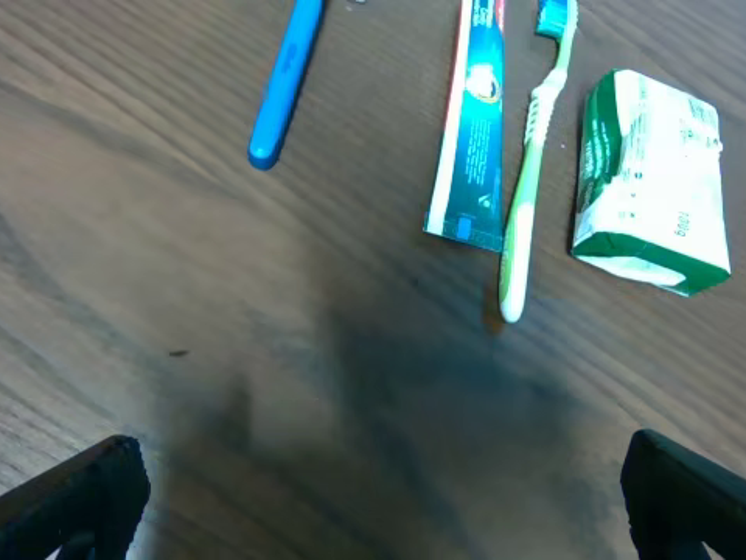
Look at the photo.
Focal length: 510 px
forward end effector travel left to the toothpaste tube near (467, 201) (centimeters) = 12
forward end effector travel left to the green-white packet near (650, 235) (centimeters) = 10
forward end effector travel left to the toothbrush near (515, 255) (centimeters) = 11
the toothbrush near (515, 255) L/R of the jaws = right
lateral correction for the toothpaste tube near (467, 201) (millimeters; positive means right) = +38
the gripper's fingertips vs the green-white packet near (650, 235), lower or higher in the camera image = lower
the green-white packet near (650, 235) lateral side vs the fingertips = right
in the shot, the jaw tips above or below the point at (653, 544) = above
